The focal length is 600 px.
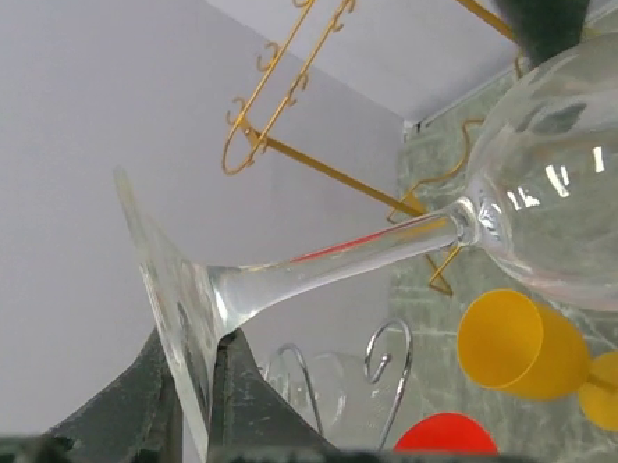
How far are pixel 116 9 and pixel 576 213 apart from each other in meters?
0.761

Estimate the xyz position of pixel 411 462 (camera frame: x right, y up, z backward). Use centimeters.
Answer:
(0.6, -1.3, -3.4)

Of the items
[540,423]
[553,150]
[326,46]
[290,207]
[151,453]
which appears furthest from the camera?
[326,46]

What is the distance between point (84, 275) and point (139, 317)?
0.257 ft

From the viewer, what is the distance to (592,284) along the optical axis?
0.147 metres

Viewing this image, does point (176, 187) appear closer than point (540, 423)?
No

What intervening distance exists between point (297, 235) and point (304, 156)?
16.1 centimetres

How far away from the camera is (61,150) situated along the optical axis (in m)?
0.669

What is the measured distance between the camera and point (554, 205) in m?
0.143

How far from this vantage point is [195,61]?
0.827 metres

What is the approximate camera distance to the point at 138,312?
0.666 metres

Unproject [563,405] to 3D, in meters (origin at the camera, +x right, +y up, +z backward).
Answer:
(0.248, -0.173, -0.619)

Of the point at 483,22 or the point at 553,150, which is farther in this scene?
the point at 483,22

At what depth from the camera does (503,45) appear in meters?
0.913

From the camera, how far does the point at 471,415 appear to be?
0.701m

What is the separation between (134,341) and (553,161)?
58.3 centimetres

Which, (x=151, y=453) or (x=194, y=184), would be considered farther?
(x=194, y=184)

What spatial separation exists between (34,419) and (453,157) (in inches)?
25.98

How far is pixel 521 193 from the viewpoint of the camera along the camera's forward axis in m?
0.147

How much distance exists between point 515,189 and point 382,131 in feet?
2.918

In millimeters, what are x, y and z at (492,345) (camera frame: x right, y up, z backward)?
(158, -101, -545)

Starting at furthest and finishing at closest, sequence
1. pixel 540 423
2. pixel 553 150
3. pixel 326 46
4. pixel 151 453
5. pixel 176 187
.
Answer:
pixel 326 46
pixel 176 187
pixel 540 423
pixel 553 150
pixel 151 453

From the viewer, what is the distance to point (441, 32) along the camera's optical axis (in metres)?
0.899
